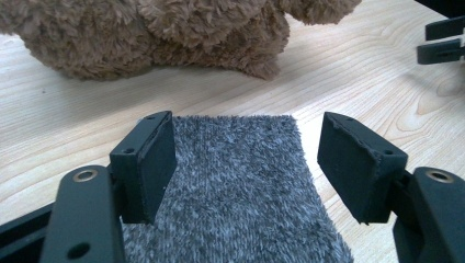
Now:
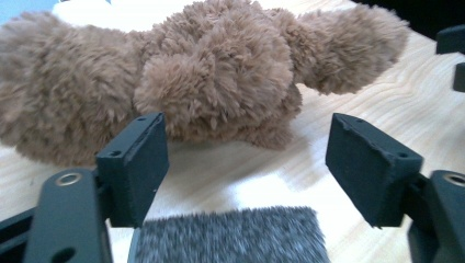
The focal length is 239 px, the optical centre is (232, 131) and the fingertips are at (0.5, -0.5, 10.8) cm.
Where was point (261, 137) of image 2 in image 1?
[251, 65]
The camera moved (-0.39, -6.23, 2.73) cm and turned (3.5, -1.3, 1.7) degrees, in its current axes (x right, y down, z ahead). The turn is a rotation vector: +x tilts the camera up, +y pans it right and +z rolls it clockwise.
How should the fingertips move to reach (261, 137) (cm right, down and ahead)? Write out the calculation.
Match in image 1: (251, 65)
Lens distortion: small
Without the rotation = (251, 65) rotated by (-3.5, 1.3, -1.7) degrees = (254, 80)
Disparity in y = 80 − 137 = -57 px
Pixels from centre = 80 − 131 = -51 px
Depth = (focal length × move down − pixels from centre × move ahead) ÷ disparity = (239 × (-6.23) − (-51) × 2.73) ÷ (-57) = (-1488.97 − (-139.23)) ÷ (-57) = -1349.74 ÷ (-57) = 23.7 cm
Right of the camera = (x − centre x) × depth ÷ focal length = (261 − 232) × 23.7 ÷ 239 = 2.9 cm
Down from the camera = (y − centre y) × depth ÷ focal length = (137 − 131) × 23.7 ÷ 239 = 0.6 cm
From the fingertips = (right, down, depth) − fingertips = (2.9, 0.6, 23.7) − (0.5, -0.5, 10.8) = (2.4, 1.1, 12.9) cm
Between the fingers? no
